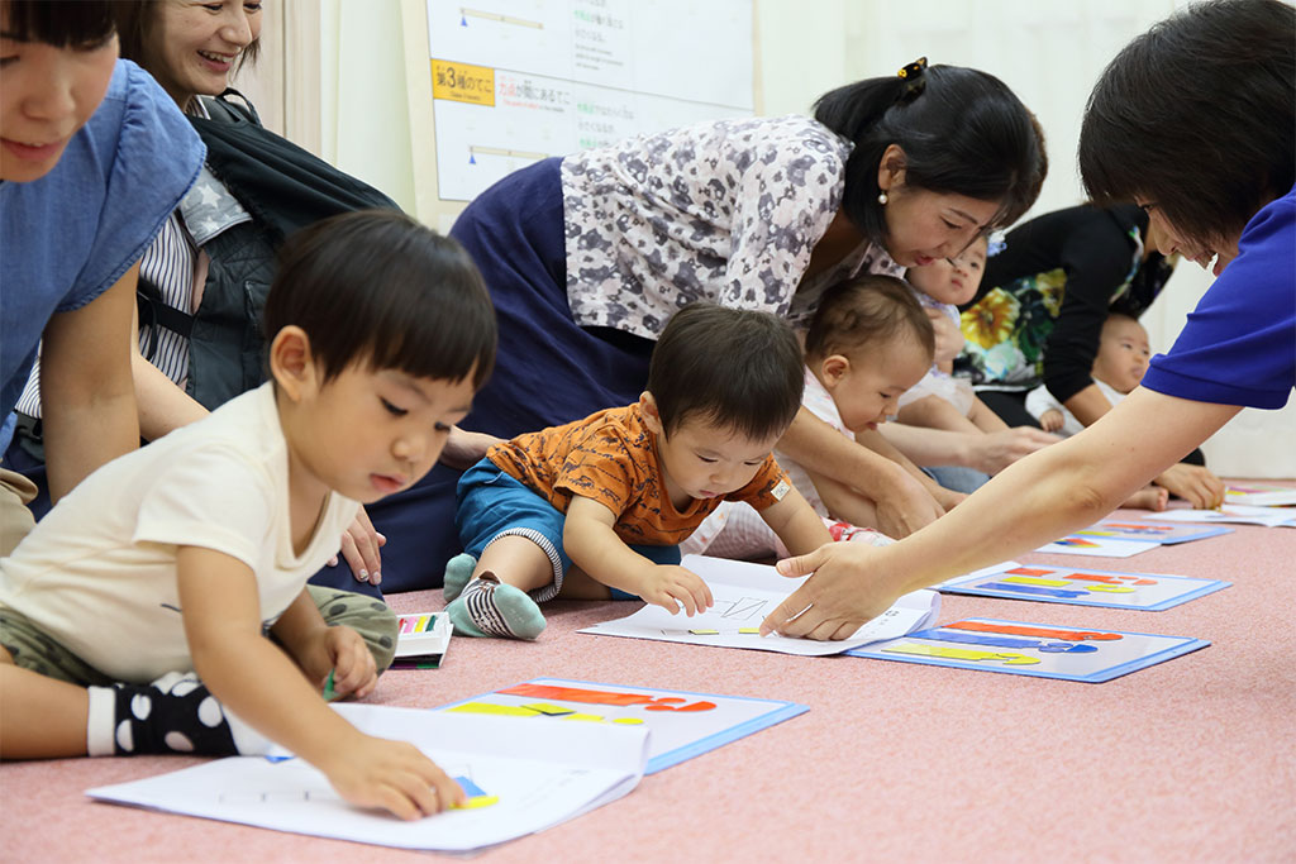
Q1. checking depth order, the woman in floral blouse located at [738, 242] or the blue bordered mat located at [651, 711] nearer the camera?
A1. The blue bordered mat

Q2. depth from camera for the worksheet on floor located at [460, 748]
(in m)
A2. 1.41 m

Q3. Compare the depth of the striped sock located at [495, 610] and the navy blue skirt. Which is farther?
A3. The navy blue skirt

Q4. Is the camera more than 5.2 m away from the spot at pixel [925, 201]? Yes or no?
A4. No

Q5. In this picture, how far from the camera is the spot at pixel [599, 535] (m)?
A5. 1.89 m

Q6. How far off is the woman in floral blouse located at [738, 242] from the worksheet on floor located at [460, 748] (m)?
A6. 0.95 m

